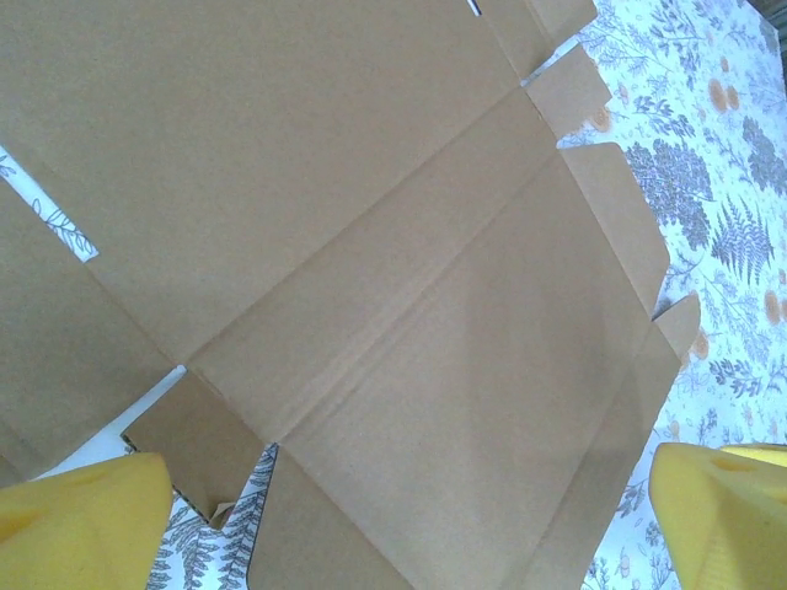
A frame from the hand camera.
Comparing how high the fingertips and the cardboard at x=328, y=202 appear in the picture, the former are lower.
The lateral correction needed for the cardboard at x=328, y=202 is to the left.
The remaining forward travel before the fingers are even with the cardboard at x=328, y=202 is 0.16 m.
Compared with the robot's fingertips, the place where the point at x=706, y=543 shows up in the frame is lower.
